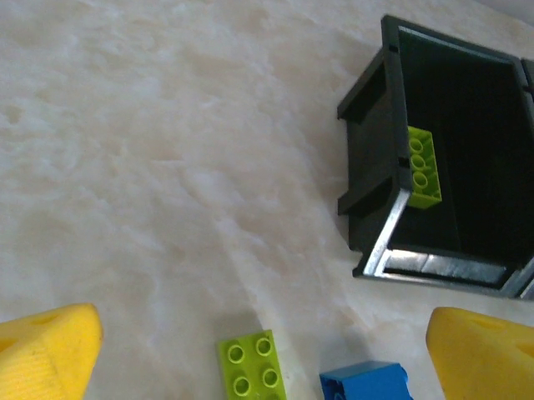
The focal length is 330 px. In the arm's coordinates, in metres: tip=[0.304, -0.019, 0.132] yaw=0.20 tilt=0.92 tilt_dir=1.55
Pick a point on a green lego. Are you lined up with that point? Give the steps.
Green lego: pixel (247, 357)
Spot straight below the gripper: (208, 339)
Gap right in the picture ≈ 0.019 m
Gap up in the picture ≈ -0.010 m
Picture right, in the arm's axes = (cos(yaw), sin(yaw)) = (cos(0.20), sin(0.20)) = (0.980, 0.199)
Picture up, in the arm's axes = (-sin(yaw), cos(yaw)) = (-0.199, 0.980)
Move = gap right × picture right + gap up × picture up = 0.019 × (0.980, 0.199) + (-0.010) × (-0.199, 0.980) = (0.021, -0.006) m
Target = tip + move = (0.304, -0.019) + (0.021, -0.006) = (0.325, -0.025) m
Distance to move = √(0.021² + (-0.006)²) = 0.022 m
Lined up (within 0.02 m)? 0.022 ≥ 0.02, so no
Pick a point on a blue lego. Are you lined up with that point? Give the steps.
Blue lego: pixel (371, 379)
Spot straight below the gripper: (208, 339)
Gap right in the picture ≈ 0.089 m
Gap up in the picture ≈ -0.021 m
Picture right, in the arm's axes = (cos(yaw), sin(yaw)) = (cos(0.20), sin(0.20)) = (0.980, 0.199)
Picture up, in the arm's axes = (-sin(yaw), cos(yaw)) = (-0.199, 0.980)
Move = gap right × picture right + gap up × picture up = 0.089 × (0.980, 0.199) + (-0.021) × (-0.199, 0.980) = (0.091, -0.003) m
Target = tip + move = (0.304, -0.019) + (0.091, -0.003) = (0.395, -0.022) m
Distance to move = √(0.091² + (-0.003)²) = 0.091 m
Lined up (within 0.02 m)? 0.091 ≥ 0.02, so no
